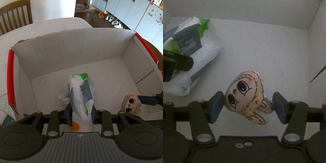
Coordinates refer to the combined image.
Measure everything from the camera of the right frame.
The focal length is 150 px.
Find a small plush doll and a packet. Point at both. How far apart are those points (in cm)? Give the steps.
Small plush doll: pixel (246, 95), depth ≈ 13.2 cm
Packet: pixel (198, 51), depth ≈ 18.6 cm
Difference in the image plane ≈ 7.6 cm
Depth difference = 18.6 - 13.2 = 5.4 cm
Straight-line distance = √(difference in the image plane² + depth difference²) = √(7.6² + 5.4²) = 9.3 cm
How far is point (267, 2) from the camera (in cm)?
21.9
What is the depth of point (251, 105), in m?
0.130
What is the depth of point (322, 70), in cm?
16.7
